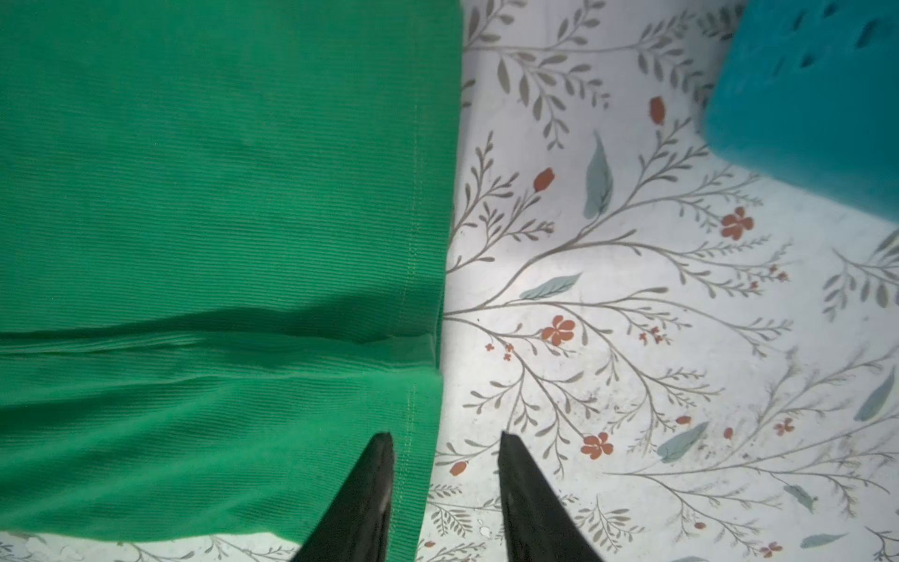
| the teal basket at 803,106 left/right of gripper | right |
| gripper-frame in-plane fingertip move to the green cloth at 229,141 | left: 8.0 cm, then up: 7.6 cm |
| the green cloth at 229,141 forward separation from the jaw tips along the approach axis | 6.6 cm |
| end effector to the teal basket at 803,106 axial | 2.8 cm |
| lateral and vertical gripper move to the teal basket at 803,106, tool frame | right: 9.3 cm, then up: 8.7 cm |
